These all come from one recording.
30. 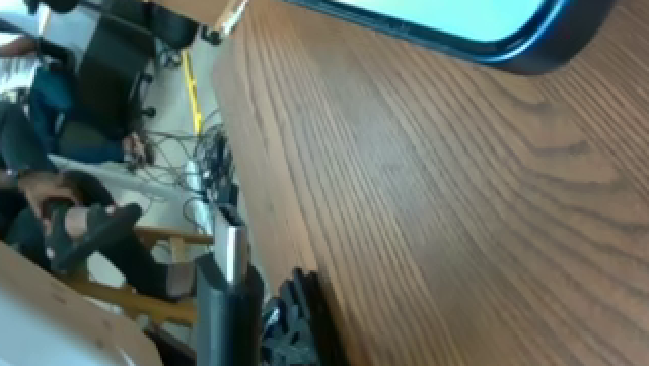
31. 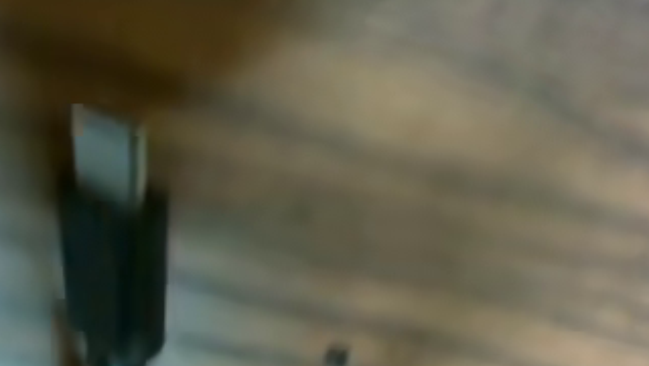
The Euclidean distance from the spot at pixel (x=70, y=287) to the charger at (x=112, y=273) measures 6 mm.
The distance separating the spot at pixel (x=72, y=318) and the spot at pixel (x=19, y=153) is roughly 22 mm.
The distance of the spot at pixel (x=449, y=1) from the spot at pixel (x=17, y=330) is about 59 mm.
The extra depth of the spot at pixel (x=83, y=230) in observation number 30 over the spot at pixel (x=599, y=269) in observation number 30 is 1223 mm.
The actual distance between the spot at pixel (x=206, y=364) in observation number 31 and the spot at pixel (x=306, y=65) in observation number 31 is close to 41 mm.
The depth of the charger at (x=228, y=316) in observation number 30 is 78 mm.
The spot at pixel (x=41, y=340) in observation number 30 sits 262 mm from the camera.
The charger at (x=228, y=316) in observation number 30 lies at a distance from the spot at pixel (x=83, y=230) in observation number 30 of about 1580 mm.
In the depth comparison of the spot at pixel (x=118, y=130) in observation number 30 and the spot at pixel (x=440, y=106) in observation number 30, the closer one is the spot at pixel (x=440, y=106) in observation number 30.
